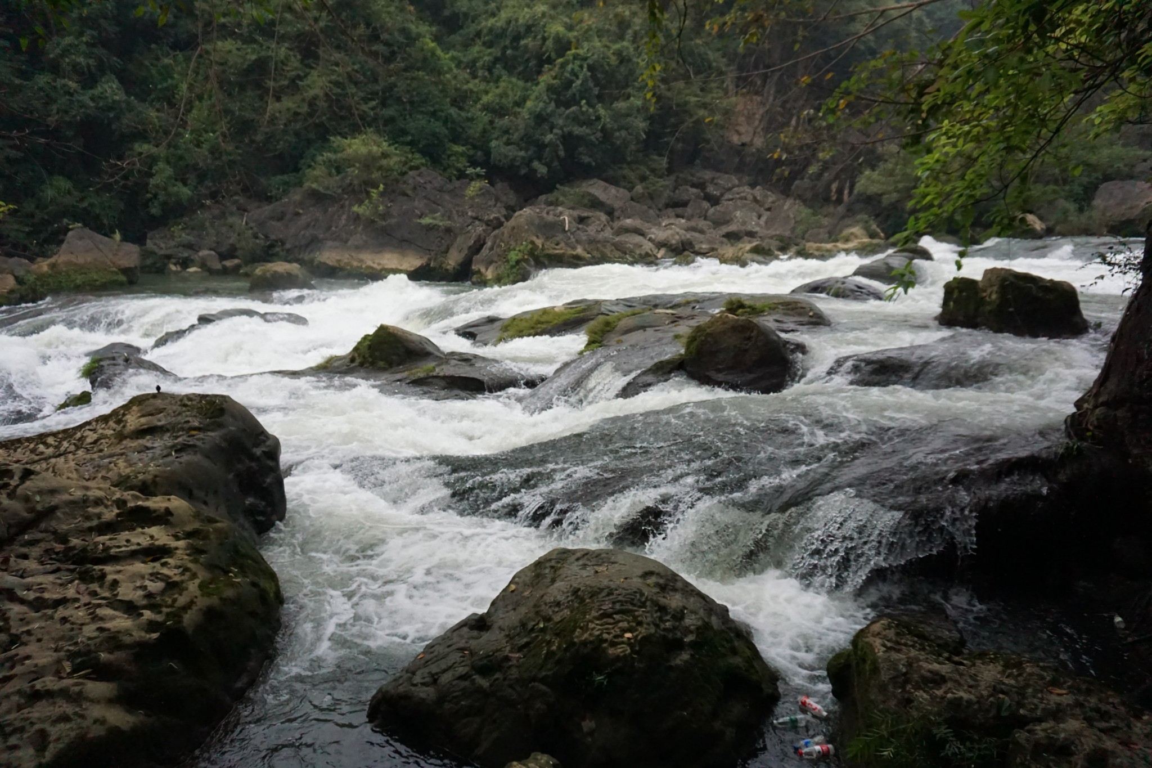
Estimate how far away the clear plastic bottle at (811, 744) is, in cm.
322.1
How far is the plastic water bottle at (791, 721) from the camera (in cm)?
335.7
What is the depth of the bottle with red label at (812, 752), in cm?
317.8
